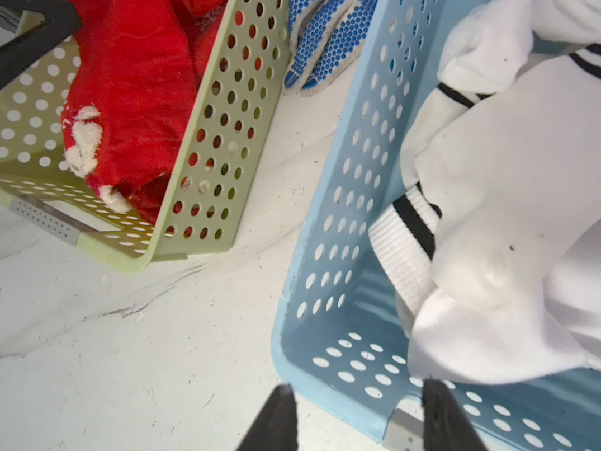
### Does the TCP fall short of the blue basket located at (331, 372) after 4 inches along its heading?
no

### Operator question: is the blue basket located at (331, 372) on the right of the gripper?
no

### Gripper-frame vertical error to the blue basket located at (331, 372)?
down: 2.7 inches

